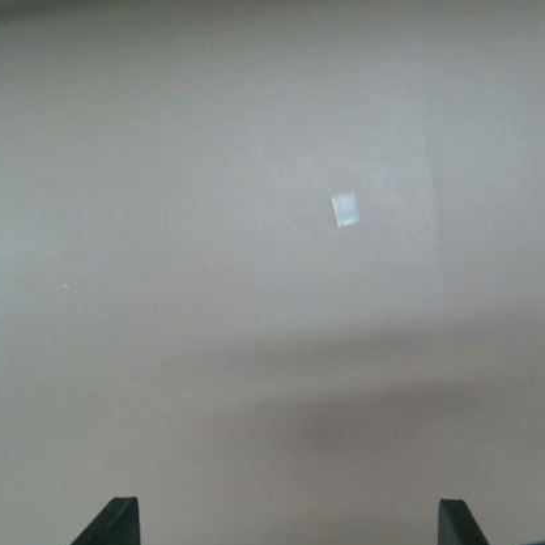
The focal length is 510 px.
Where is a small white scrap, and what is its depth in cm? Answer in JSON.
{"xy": [345, 205], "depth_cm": 52.7}
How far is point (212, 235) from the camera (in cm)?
54.6
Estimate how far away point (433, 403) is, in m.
0.551
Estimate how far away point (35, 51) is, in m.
0.534
